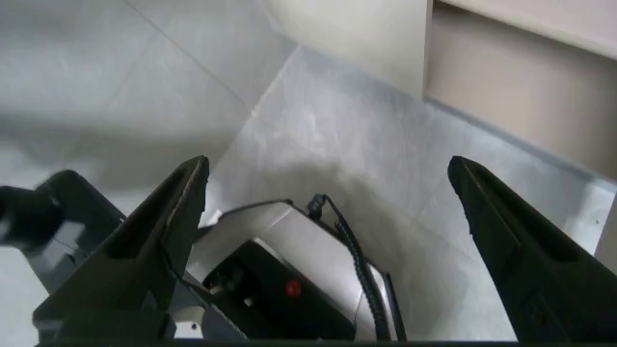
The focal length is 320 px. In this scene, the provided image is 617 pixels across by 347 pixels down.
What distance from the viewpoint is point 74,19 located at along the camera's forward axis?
44.7cm

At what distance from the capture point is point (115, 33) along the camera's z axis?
0.49 m

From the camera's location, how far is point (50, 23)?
0.43m

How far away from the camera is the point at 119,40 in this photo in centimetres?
50.4
